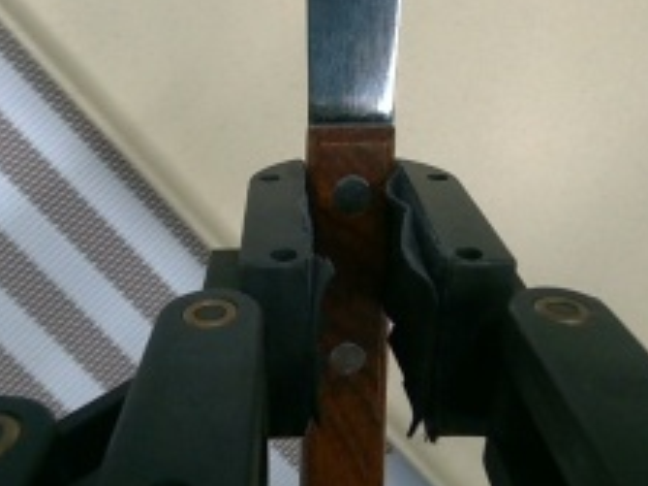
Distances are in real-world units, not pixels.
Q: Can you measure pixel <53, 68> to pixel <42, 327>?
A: 7.2cm
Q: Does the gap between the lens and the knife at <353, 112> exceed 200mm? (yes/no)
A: no
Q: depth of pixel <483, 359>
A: 8.4cm
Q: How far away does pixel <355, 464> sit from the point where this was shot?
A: 10.4cm
